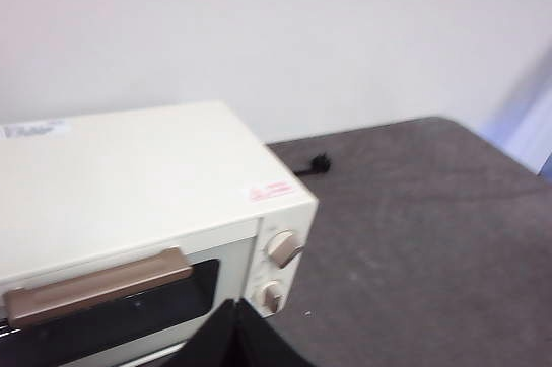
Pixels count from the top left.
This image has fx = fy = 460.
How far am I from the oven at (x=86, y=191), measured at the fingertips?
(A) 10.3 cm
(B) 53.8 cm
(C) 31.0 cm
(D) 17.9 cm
(C)
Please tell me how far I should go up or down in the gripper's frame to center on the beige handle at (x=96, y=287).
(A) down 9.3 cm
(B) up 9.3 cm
(A)
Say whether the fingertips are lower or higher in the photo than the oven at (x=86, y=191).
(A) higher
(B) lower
(B)
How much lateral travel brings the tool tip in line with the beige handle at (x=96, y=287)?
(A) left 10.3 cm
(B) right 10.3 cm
(A)
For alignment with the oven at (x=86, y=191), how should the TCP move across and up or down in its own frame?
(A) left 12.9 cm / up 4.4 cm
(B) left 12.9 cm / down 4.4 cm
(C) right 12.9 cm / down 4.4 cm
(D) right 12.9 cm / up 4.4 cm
(B)
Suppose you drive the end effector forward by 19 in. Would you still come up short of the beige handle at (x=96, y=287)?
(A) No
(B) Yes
(A)
